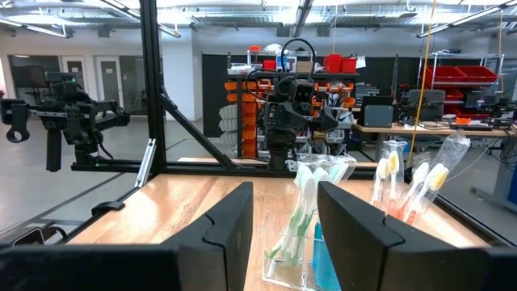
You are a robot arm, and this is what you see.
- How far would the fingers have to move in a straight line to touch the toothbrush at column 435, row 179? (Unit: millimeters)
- 293 mm
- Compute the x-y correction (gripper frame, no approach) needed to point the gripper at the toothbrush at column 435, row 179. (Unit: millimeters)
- right 203 mm, down 93 mm
